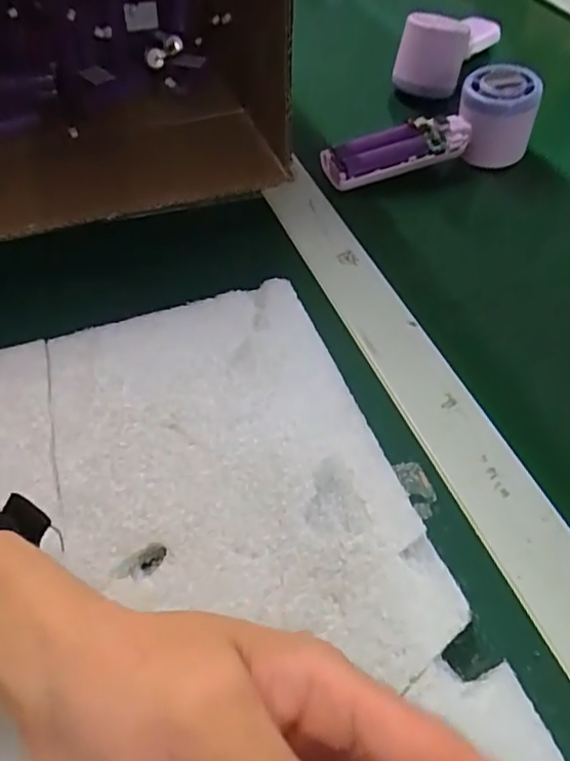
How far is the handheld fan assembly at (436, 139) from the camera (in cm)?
44.3
